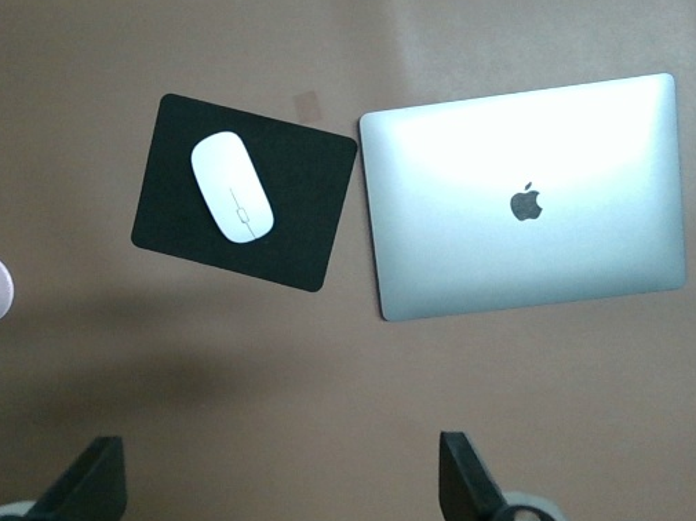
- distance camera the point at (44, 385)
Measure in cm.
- 56.8 centimetres.
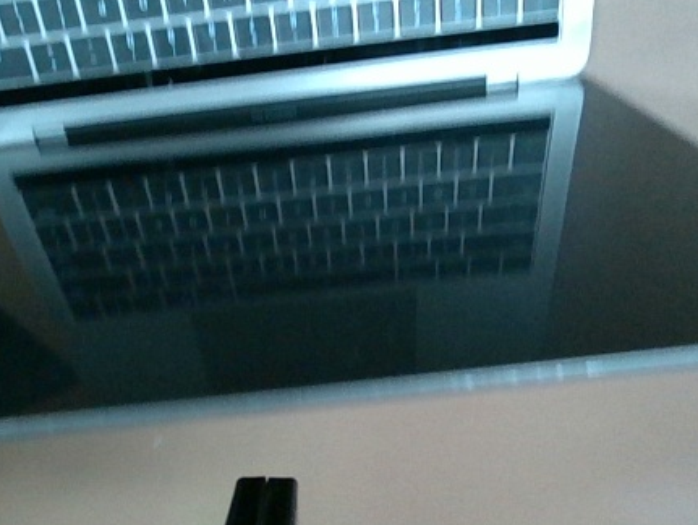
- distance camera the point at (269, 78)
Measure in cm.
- 29.5 centimetres.
